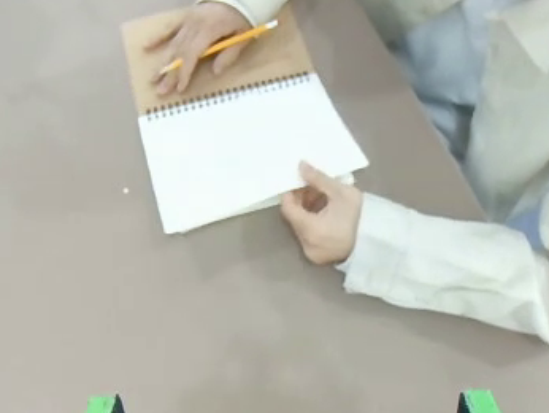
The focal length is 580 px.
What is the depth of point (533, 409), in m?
0.594
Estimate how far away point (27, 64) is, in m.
0.596
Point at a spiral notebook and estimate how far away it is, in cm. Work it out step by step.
Location: (226, 142)
Endpoints: (139, 132), (317, 78)
Size in pixels = sqrt((317 - 139)^2 + (132 - 78)^2) = 186 px
True size: about 21.0 cm
Depth = focal length * true size / size in pixels = 580 * 21.0 / 186 = 65.5 cm
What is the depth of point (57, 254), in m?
0.556
